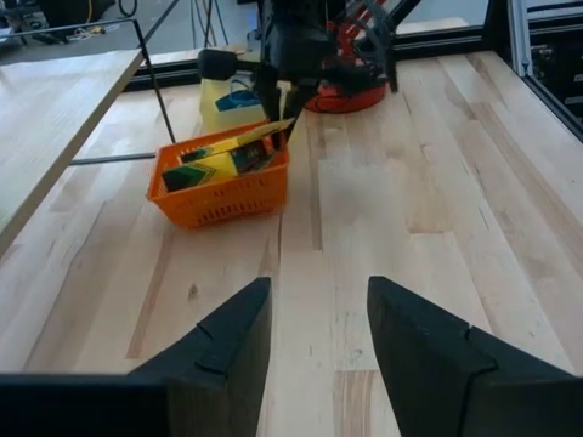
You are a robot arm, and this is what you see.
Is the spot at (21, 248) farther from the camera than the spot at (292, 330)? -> Yes
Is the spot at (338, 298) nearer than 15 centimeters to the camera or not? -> No
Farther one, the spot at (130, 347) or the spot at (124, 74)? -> The spot at (124, 74)
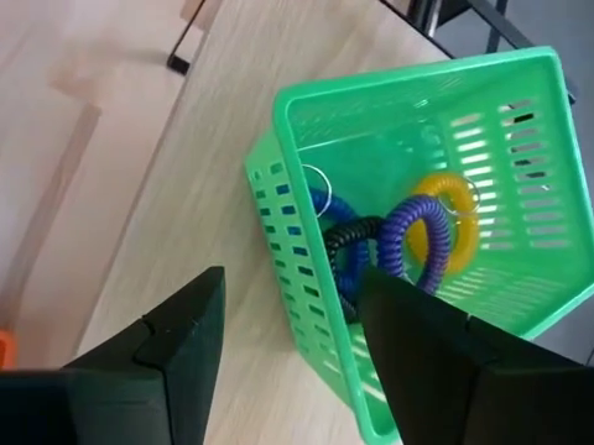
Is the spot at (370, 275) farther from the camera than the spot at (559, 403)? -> Yes
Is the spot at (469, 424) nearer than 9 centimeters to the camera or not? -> Yes
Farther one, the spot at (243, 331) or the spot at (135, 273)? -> The spot at (243, 331)
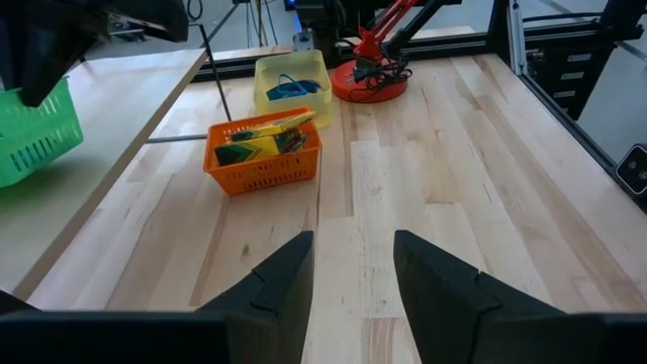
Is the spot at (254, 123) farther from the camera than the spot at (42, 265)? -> Yes
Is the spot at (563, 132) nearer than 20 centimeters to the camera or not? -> No
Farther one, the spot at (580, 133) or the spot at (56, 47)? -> The spot at (580, 133)
